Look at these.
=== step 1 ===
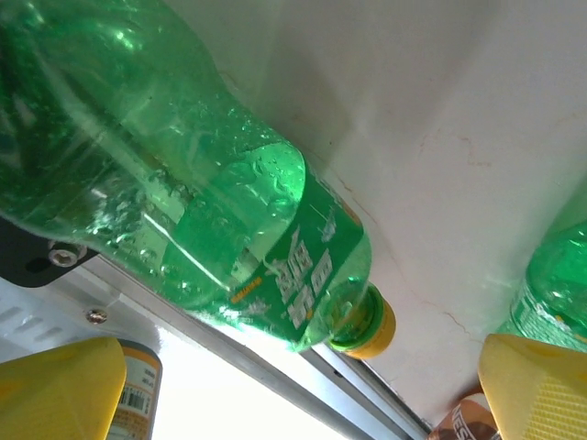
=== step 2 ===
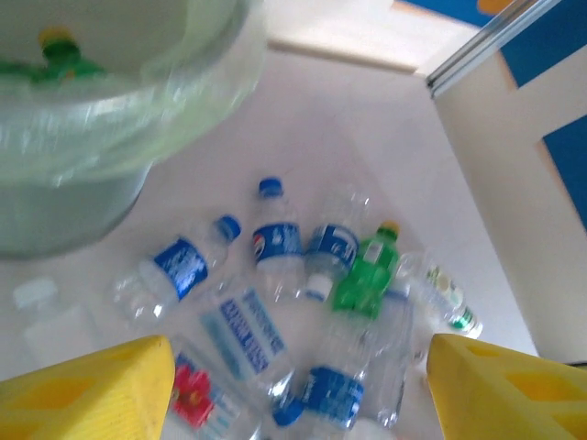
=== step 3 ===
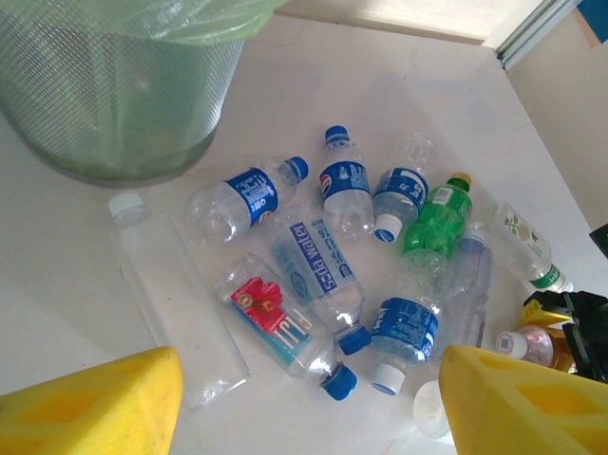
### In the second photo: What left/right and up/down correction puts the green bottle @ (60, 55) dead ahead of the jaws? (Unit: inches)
left: 8.9 in, then up: 2.6 in

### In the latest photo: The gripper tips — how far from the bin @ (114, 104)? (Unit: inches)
10.6 in

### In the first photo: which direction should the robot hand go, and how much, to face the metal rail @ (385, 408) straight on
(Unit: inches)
right: 2.9 in, then down: 7.9 in

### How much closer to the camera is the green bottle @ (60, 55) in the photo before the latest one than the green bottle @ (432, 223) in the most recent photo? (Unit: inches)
4.7 in

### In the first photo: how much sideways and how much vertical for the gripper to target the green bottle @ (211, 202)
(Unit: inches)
left: 0.9 in, then up: 1.4 in

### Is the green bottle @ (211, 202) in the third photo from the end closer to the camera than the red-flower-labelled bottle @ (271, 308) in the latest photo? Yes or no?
yes

